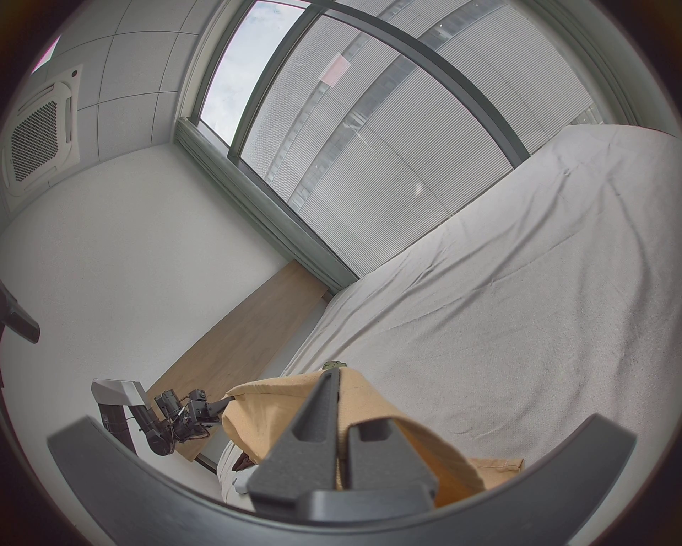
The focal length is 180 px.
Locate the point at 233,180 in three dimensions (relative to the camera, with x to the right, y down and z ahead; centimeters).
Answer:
(-88.9, -77.6, 130.8)

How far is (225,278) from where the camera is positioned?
117.4 centimetres

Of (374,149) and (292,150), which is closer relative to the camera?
(374,149)

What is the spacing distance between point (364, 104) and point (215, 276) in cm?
147.9

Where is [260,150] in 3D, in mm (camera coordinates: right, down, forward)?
(-687, -1055, 1328)

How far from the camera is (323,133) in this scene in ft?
3.519

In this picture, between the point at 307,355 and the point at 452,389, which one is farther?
the point at 307,355

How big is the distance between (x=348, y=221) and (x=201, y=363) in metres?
1.307

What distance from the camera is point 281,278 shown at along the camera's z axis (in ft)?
4.527

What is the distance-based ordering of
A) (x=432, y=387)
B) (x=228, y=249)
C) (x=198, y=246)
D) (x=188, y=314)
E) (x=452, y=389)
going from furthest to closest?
(x=228, y=249) → (x=198, y=246) → (x=188, y=314) → (x=432, y=387) → (x=452, y=389)

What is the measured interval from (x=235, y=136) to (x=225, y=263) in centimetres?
112.4

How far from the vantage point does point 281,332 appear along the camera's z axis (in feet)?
3.786

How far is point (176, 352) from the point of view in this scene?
75.7cm

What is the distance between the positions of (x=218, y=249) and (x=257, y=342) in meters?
0.759

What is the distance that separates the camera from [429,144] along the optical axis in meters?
0.859

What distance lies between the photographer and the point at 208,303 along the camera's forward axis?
1.016m

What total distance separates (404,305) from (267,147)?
5.134 feet

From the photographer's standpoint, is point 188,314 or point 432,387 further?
point 188,314

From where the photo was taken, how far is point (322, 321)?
1218mm

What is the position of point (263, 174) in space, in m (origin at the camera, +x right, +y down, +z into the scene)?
(-0.680, -0.880, 1.442)

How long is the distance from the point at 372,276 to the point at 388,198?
52.5cm

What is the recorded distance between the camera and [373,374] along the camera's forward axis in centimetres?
45.0

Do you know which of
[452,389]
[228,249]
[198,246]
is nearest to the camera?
[452,389]
